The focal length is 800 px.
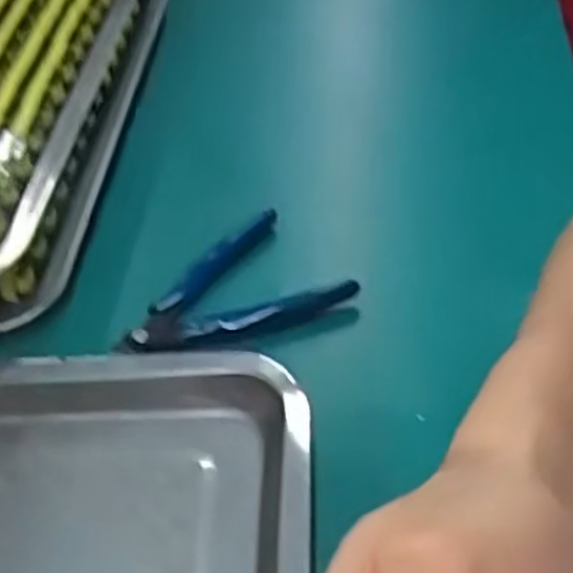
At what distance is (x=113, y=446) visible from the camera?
1.159ft

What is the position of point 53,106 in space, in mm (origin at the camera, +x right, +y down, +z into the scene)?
(-140, -107, 492)

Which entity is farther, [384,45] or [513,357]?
[384,45]

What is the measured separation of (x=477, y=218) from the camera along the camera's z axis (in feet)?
3.760

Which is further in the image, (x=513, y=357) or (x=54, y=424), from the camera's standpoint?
(x=54, y=424)

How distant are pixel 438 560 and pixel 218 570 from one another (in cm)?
14.4

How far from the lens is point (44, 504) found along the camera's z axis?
1.104 feet

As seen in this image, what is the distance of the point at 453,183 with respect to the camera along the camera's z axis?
1.092 metres

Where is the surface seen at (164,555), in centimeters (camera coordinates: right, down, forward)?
(-4.9, 11.0, 31.4)

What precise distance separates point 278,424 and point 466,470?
12.1cm

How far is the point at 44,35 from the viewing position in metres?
0.545

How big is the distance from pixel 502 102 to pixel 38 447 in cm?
81.8

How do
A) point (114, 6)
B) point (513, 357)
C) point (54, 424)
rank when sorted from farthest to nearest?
point (114, 6)
point (54, 424)
point (513, 357)

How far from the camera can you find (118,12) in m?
0.605

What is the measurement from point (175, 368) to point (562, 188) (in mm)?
941

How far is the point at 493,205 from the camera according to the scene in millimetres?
1139

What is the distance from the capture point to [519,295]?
1.214 m

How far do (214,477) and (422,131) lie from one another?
74.3 centimetres

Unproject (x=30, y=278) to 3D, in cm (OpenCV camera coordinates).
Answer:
(-13.4, -0.4, 41.7)

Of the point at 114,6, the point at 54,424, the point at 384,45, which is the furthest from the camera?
the point at 384,45

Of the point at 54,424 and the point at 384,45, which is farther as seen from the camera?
the point at 384,45

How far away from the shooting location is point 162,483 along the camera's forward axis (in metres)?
0.341

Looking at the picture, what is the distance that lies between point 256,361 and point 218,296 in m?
0.089
